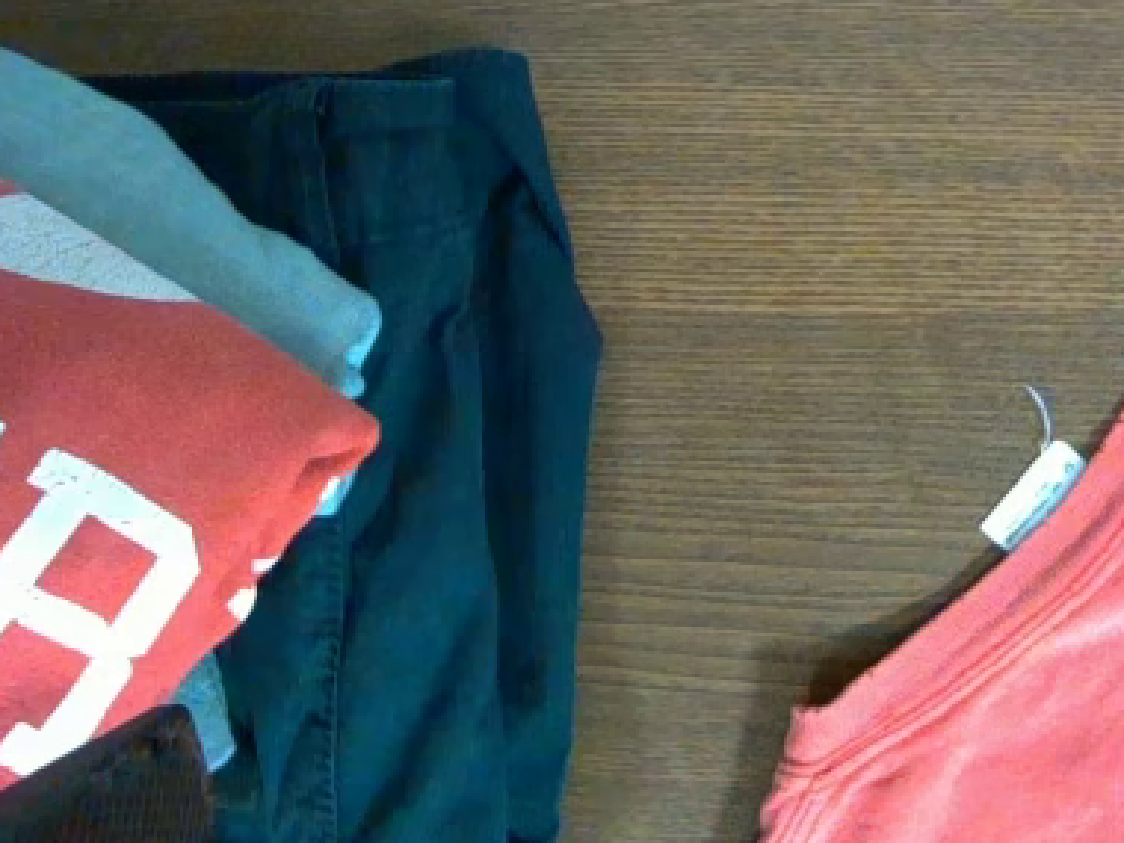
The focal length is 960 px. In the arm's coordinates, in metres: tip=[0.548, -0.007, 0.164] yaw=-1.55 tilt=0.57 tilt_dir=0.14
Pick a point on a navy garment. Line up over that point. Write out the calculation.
Navy garment: pixel (397, 658)
Going straight down, the gripper lands at: (725, 606)
Error right in the image ≈ -0.078 m
Error up in the image ≈ -0.010 m
Image right, in the arm's axes = (cos(yaw), sin(yaw)) = (cos(-1.55), sin(-1.55)) = (0.021, -1.000)
Image up, in the arm's axes = (-sin(yaw), cos(yaw)) = (1.000, 0.021)
Move = error right · image right + error up · image up = -0.078 · (0.021, -1.000) + (-0.010) · (1.000, 0.021) = (-0.012, 0.078) m
Target = tip + move = (0.548, -0.007) + (-0.012, 0.078) = (0.536, 0.071) m
Length of the move = √((-0.012)² + 0.078²) = 0.079 m
Lined up before the move (within 0.02 m)? 0.079 ≥ 0.02, so no
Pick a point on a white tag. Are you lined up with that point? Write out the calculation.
White tag: pixel (1048, 480)
Going straight down, the gripper lands at: (725, 606)
Error right in the image ≈ 0.089 m
Error up in the image ≈ 0.034 m
Image right, in the arm's axes = (cos(yaw), sin(yaw)) = (cos(-1.55), sin(-1.55)) = (0.021, -1.000)
Image up, in the arm's axes = (-sin(yaw), cos(yaw)) = (1.000, 0.021)
Move = error right · image right + error up · image up = 0.089 · (0.021, -1.000) + 0.034 · (1.000, 0.021) = (0.036, -0.088) m
Target = tip + move = (0.548, -0.007) + (0.036, -0.088) = (0.584, -0.095) m
Length of the move = √(0.036² + (-0.088)²) = 0.095 m
Lined up (within 0.02 m)? 0.095 ≥ 0.02, so no
